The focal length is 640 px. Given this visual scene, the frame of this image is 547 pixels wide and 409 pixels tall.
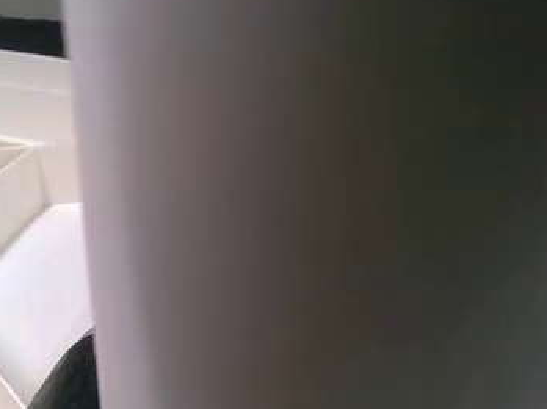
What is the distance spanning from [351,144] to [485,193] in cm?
1.1

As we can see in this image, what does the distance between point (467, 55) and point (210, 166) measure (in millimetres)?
20

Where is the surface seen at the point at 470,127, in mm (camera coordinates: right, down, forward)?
(14, -5, 47)

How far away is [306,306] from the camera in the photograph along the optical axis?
2.03 inches

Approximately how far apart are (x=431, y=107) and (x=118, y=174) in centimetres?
2.6

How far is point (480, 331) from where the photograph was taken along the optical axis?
5.3 centimetres

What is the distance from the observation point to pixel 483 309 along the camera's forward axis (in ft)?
0.171

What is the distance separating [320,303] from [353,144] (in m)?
0.013

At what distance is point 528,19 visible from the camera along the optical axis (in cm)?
4.5

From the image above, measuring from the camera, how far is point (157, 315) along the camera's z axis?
0.056 meters

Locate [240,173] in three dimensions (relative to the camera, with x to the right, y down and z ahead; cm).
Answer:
(-0.3, -0.2, 5.0)

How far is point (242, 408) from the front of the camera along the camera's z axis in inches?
2.17

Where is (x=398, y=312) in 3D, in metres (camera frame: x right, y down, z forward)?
(0.010, 0.009, 0.052)

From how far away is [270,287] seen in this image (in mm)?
52

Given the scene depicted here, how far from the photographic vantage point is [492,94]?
0.046 meters

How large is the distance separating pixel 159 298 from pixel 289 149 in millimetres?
18

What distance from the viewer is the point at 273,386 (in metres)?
0.054
